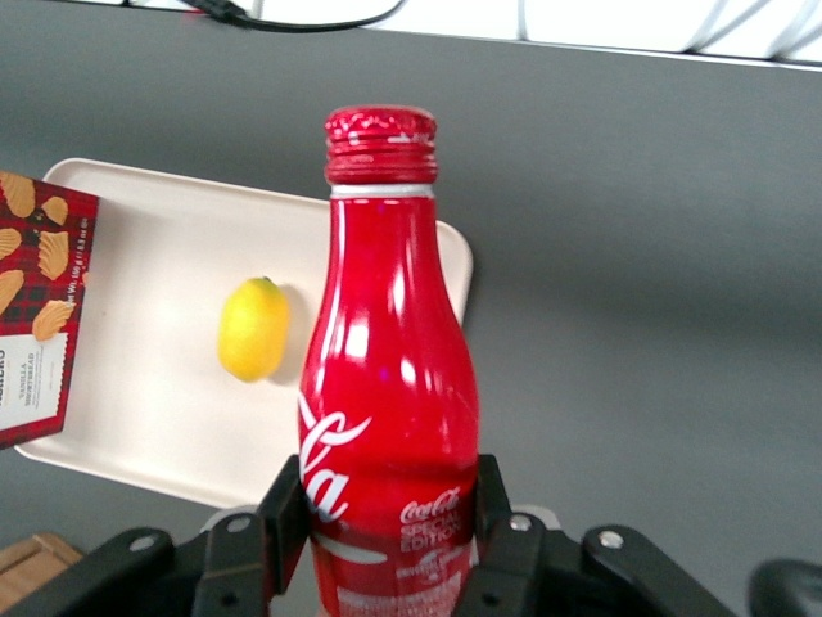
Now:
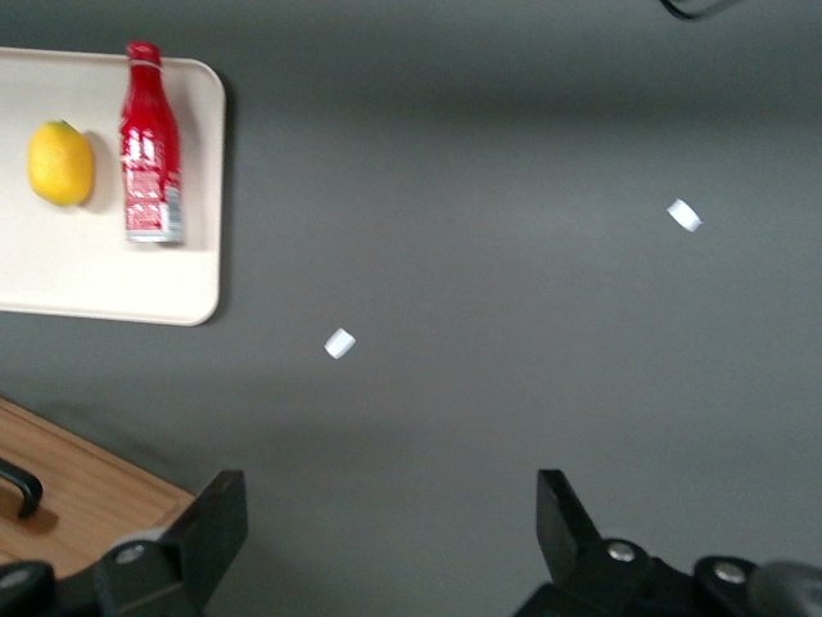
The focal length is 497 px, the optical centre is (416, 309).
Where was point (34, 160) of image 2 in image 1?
[231, 330]
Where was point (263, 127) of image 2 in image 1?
[510, 309]
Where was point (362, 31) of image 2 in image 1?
[656, 206]
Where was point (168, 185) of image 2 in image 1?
hidden
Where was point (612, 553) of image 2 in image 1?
on the gripper
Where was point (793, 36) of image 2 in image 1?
out of view
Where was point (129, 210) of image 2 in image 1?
hidden
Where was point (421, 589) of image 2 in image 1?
out of view
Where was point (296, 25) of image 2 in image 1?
[569, 188]
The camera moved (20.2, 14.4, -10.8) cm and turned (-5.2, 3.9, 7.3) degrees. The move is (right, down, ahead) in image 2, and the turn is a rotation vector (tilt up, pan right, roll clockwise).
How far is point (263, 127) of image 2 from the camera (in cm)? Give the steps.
In image 1: (510, 309)
Lens distortion: small
Without the rotation = (510, 309) rotated by (5.2, -3.9, -7.3) degrees = (472, 254)
Shift in x = 472 − 263 = 209 px
Pixels from centre = 472 − 416 = 56 px
Depth = (focal length × move right − pixels from centre × move ahead) / shift = (497 × 20.2 − 56 × (-10.8)) / 209 = (10039.4 − (-604.8)) / 209 = 10644.2 / 209 = 50.9 cm
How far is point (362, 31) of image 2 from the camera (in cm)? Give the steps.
In image 1: (656, 206)
Lens distortion: small
Without the rotation = (656, 206) rotated by (5.2, -3.9, -7.3) degrees = (603, 134)
Shift in x = 603 − 362 = 241 px
Pixels from centre = 603 − 416 = 187 px
Depth = (focal length × move right − pixels from centre × move ahead) / shift = (497 × 20.2 − 187 × (-10.8)) / 241 = (10039.4 − (-2019.6)) / 241 = 12059 / 241 = 50.0 cm
